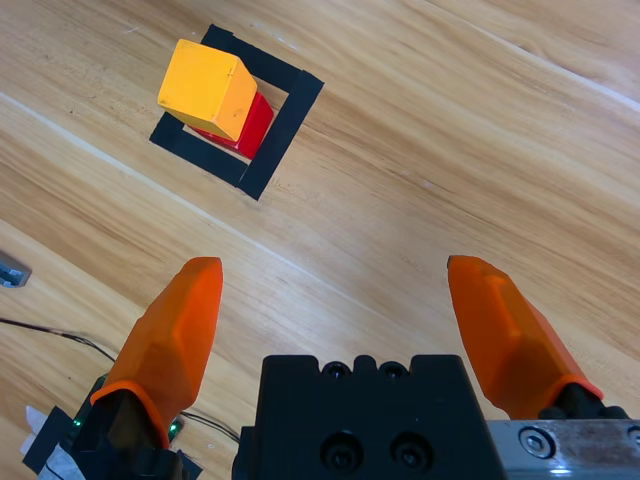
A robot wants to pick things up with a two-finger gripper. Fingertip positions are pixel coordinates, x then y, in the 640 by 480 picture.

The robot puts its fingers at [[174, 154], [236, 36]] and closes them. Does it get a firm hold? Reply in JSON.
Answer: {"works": true}

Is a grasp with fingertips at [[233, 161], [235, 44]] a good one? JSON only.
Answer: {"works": true}

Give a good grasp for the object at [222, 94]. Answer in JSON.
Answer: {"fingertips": [[161, 118], [272, 104]]}

